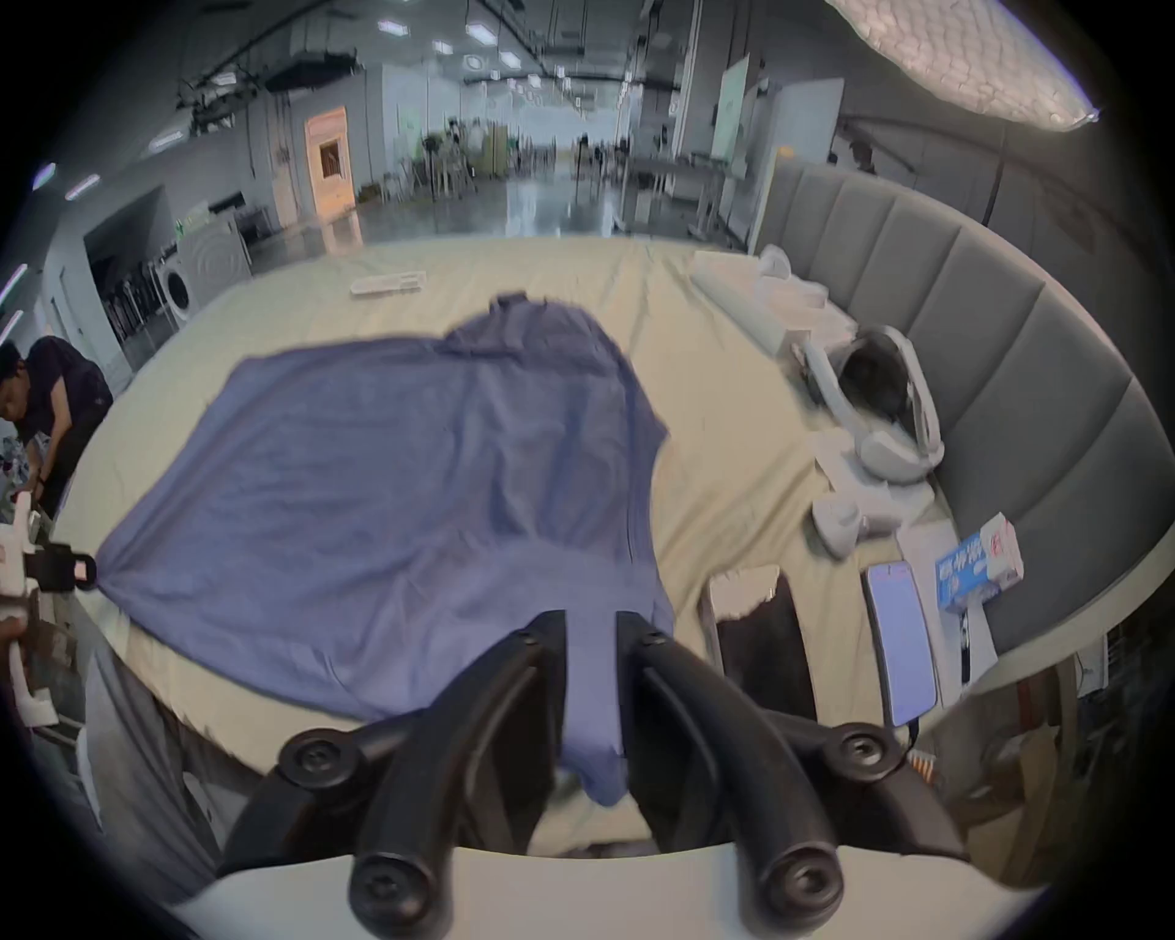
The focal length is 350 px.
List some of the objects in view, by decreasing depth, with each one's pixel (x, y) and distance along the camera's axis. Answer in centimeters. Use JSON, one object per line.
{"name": "white plastic object", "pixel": [412, 281], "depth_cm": 56.2}
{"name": "white plastic object", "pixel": [794, 292], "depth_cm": 48.6}
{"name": "white plastic object", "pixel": [774, 263], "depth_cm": 46.7}
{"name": "white plastic object", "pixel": [840, 522], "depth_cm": 27.2}

